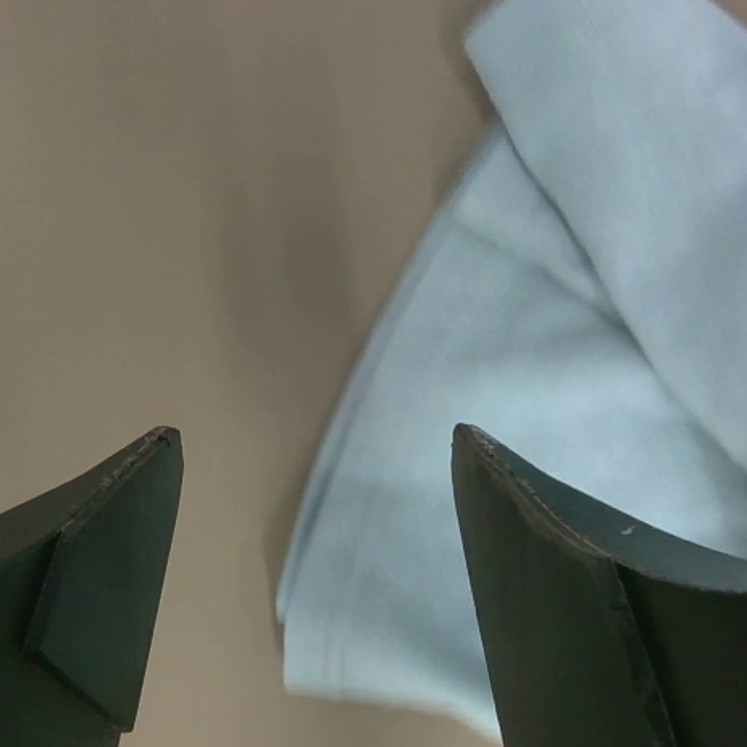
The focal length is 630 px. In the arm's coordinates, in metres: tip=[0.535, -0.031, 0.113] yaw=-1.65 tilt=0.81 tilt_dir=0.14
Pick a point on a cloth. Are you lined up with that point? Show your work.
Cloth: pixel (604, 304)
Going straight down, the gripper lands at: (368, 393)
Error right in the image ~ 0.078 m
Error up in the image ~ 0.032 m
Image right, in the arm's axes = (cos(yaw), sin(yaw)) = (cos(-1.65), sin(-1.65)) = (-0.079, -0.997)
Image up, in the arm's axes = (-sin(yaw), cos(yaw)) = (0.997, -0.079)
Move = error right * image right + error up * image up = 0.078 * (-0.079, -0.997) + 0.032 * (0.997, -0.079) = (0.026, -0.080) m
New position = tip + move = (0.535, -0.031) + (0.026, -0.080) = (0.561, -0.111) m
Distance to move = sqrt(0.026**2 + (-0.080)**2) = 0.084 m
Lined up (within 0.02 m)? 0.084 >= 0.02, so no
